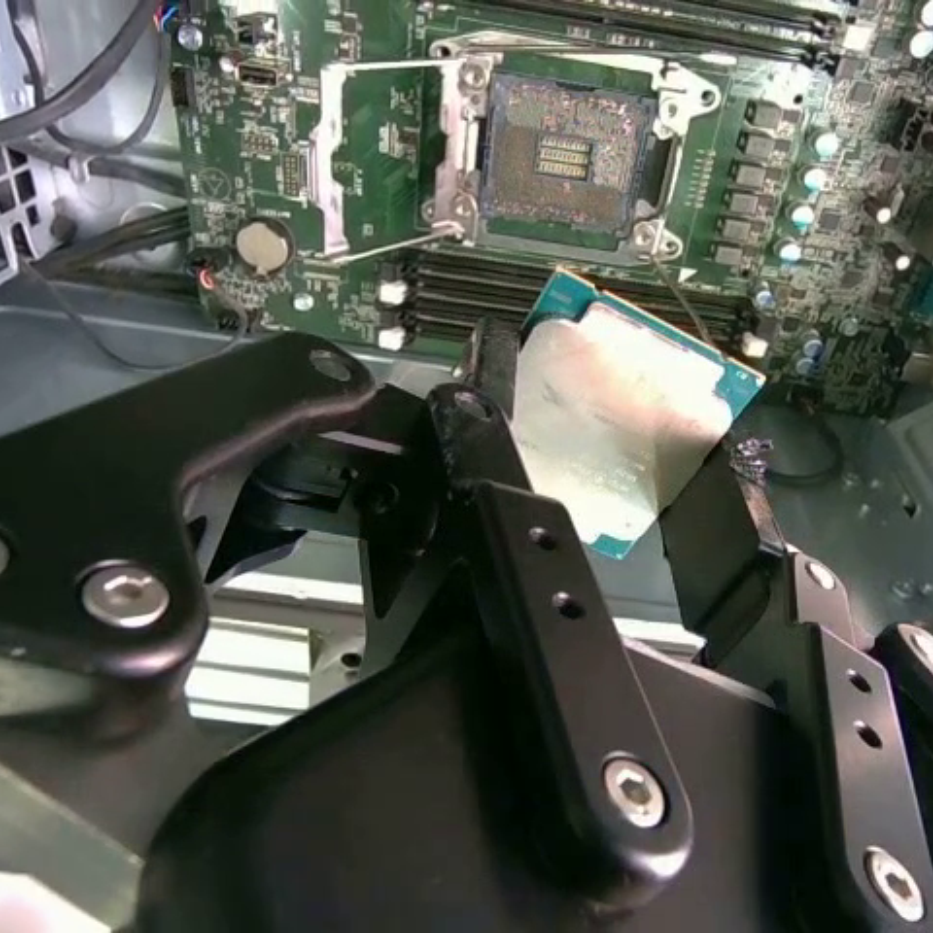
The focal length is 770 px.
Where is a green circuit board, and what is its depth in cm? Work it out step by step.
Pixel: (304, 92)
Opposite edges: (191, 207), (930, 207)
Apparent size = 930 − 191 = 739 px
Real size ≈ 28.5 cm
Depth = focal length × real size ÷ apparent size = 770 × 28.5 ÷ 739 = 29.7 cm
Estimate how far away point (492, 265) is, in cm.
31.0
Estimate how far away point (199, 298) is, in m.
0.34
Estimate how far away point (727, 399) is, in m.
0.14
